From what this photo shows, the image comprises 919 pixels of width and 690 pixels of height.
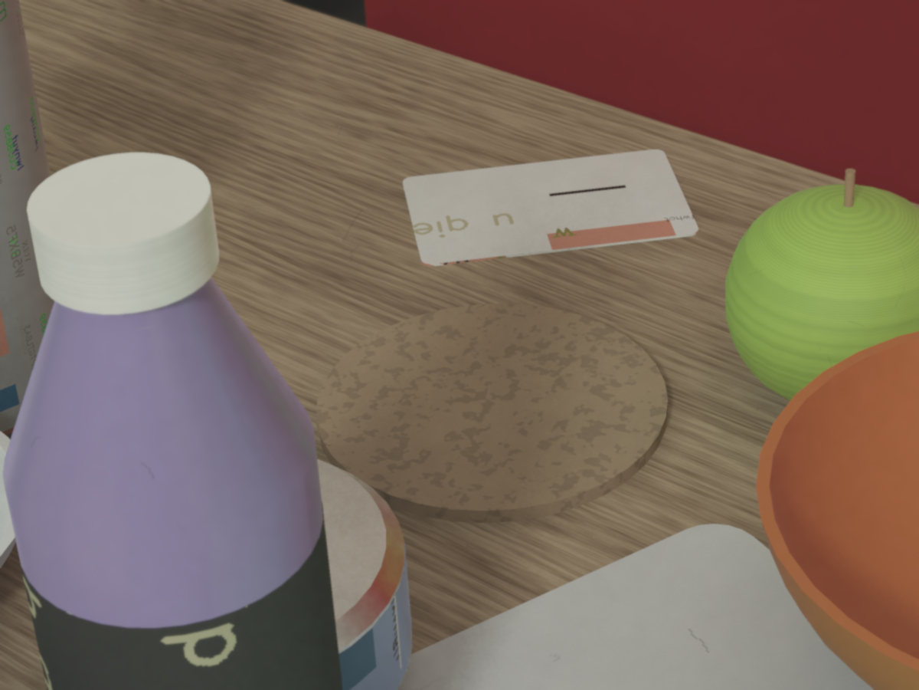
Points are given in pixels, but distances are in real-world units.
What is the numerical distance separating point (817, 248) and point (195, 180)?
0.775ft

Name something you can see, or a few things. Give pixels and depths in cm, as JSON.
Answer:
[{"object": "card", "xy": [547, 207], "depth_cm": 67.8}]

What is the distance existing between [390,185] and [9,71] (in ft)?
0.58

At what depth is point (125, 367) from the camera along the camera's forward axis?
0.35 meters

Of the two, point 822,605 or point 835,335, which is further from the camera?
point 835,335

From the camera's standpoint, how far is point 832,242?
55.0 cm

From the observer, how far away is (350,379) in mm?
600

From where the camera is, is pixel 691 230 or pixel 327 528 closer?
pixel 327 528

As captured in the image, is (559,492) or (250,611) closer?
(250,611)

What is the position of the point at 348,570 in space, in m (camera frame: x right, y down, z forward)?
(-0.025, 0.051, 0.484)

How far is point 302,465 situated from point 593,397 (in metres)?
0.22

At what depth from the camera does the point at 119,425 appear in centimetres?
35.6

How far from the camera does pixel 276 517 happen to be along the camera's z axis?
370mm

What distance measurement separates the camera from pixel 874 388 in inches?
20.83

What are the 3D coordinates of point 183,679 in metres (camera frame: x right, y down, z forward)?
(-0.048, 0.058, 0.377)

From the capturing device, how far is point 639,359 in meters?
0.60

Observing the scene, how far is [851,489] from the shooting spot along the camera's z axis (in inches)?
20.58

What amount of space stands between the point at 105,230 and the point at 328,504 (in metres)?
0.17
